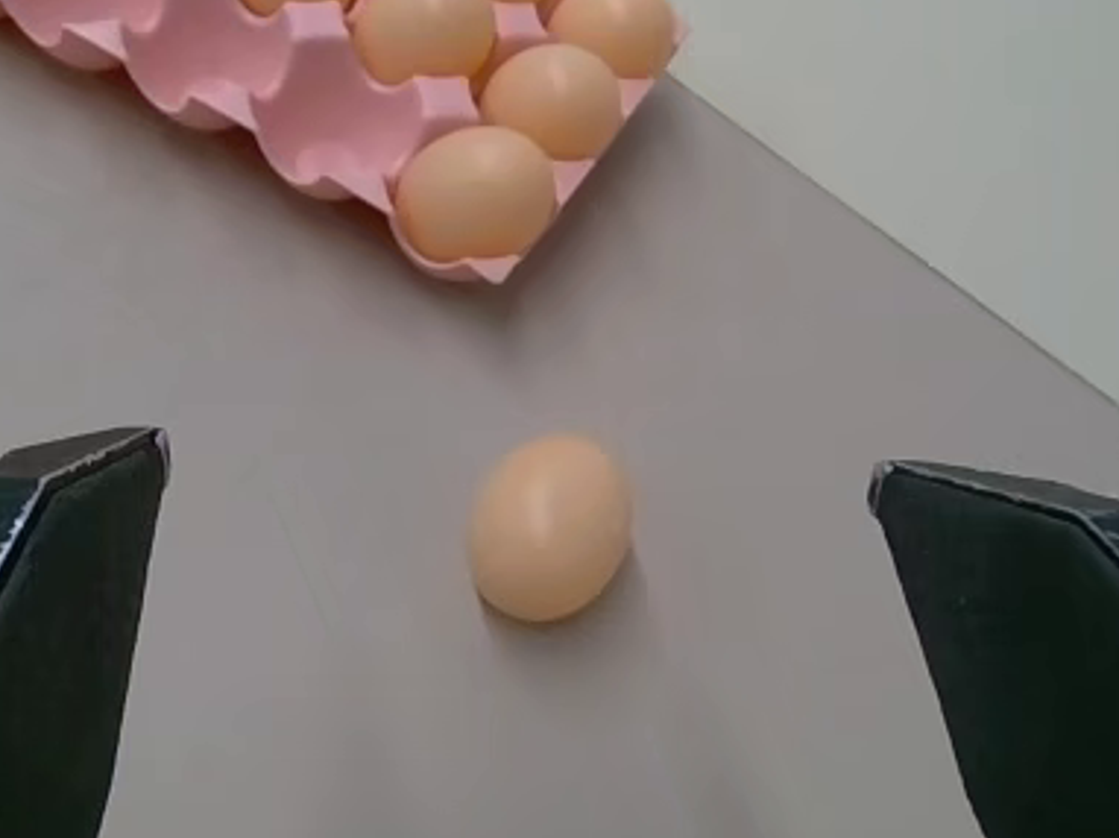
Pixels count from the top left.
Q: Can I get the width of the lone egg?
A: 36 millimetres.
